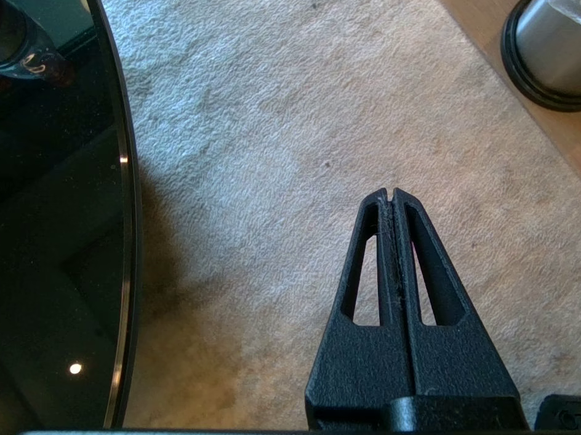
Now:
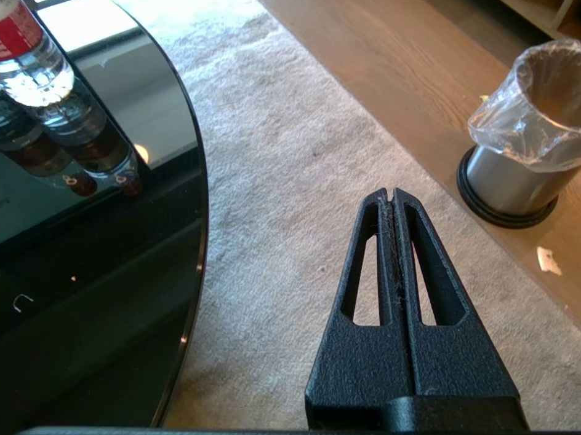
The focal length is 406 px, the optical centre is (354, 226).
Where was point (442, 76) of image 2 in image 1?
out of view
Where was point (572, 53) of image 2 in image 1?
out of view
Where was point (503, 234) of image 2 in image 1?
[551, 119]
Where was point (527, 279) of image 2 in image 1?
[573, 177]
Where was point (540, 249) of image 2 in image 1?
out of view
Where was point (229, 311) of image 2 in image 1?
[221, 215]
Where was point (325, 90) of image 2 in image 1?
out of view
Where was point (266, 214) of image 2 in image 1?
[255, 93]
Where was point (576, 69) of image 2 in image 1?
out of view
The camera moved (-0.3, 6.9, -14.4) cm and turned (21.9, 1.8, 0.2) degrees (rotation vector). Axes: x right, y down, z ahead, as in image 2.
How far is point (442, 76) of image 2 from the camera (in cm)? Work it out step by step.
Match in image 1: out of view, so can't triangulate
Depth ≈ 106.3 cm
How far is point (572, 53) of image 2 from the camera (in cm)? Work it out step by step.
Match in image 1: out of view, so can't triangulate
Depth ≈ 68.0 cm
